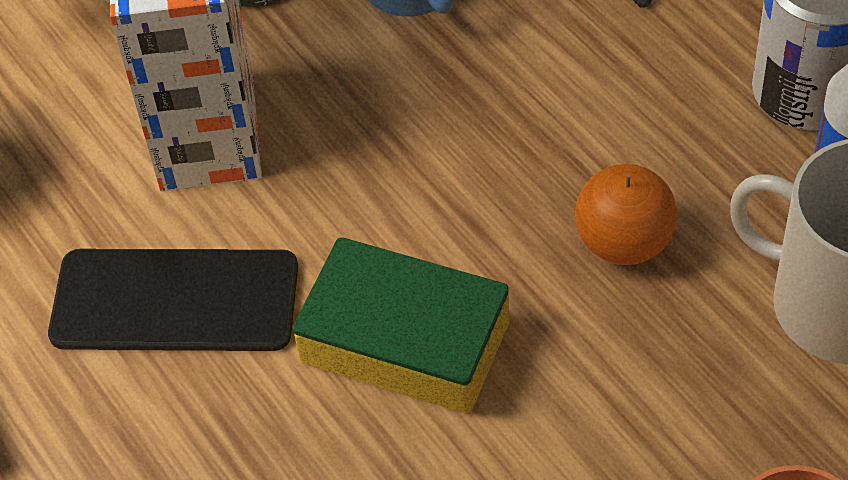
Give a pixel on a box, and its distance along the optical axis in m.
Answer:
[191, 88], 1.100 m

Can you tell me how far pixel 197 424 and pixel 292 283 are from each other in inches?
4.34

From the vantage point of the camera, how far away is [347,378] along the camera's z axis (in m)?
1.086

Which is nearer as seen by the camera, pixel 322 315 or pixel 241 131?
pixel 322 315

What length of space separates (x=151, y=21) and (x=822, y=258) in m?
0.412

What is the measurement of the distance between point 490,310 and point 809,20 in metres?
0.267

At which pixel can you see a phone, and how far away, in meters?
(174, 299), 1.117 meters

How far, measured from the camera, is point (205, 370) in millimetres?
1095

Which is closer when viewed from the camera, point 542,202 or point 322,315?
point 322,315

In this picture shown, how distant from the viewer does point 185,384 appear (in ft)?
3.574

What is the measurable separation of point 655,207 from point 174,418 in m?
0.318

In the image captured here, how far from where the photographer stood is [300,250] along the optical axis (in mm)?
1144

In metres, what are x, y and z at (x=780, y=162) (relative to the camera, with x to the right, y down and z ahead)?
(0.233, -0.051, 1.165)

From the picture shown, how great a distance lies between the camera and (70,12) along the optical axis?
4.197 ft

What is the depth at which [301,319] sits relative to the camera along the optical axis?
1066 millimetres

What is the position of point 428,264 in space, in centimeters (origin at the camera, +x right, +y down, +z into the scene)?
(0.3, 1.5, 108.4)

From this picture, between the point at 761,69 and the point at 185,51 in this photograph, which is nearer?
the point at 185,51

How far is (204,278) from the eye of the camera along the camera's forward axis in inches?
44.30

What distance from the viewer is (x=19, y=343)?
3.654ft
